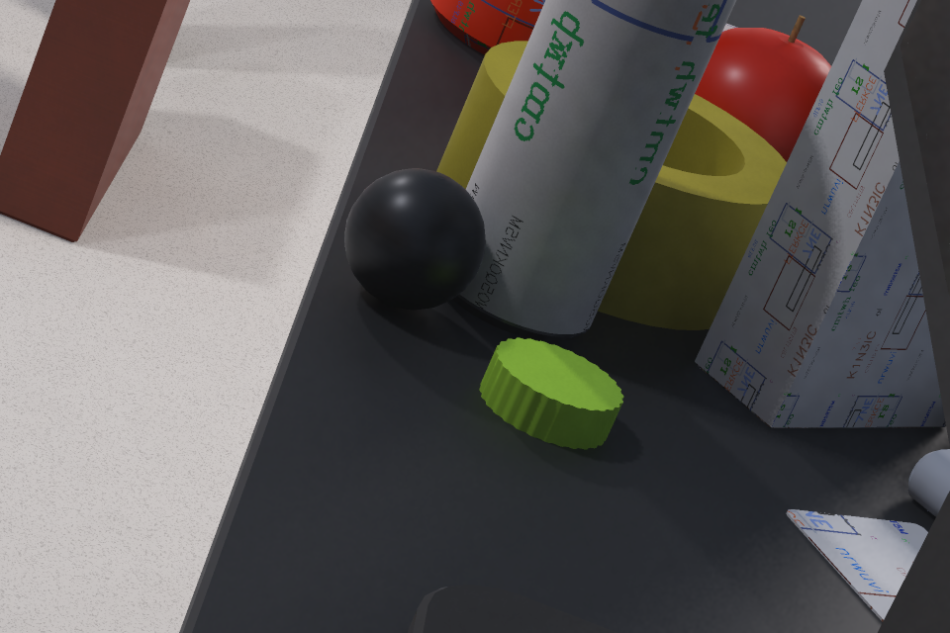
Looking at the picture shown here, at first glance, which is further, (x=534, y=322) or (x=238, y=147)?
(x=238, y=147)

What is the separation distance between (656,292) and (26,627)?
44.70 inches

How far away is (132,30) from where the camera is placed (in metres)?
2.57

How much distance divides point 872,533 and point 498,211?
0.15 meters

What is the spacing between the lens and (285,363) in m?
0.89

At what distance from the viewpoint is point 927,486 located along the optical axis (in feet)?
3.15

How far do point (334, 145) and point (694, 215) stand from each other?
211.3 centimetres

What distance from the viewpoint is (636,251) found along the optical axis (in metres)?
1.00

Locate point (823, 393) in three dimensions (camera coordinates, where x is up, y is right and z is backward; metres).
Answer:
(-0.024, 0.110, -0.986)

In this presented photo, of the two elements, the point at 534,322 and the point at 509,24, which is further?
the point at 509,24

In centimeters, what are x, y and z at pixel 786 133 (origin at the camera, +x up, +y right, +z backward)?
(6.6, 11.2, -112.0)

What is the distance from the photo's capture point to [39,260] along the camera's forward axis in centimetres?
259.2

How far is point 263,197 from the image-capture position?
2908mm

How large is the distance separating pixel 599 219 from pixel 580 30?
0.06 meters

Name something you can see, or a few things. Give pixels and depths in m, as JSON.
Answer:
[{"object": "cap", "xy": [551, 394], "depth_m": 0.903}]

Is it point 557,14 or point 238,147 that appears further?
point 238,147

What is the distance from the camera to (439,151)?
1090mm

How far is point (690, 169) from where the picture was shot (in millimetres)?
1081
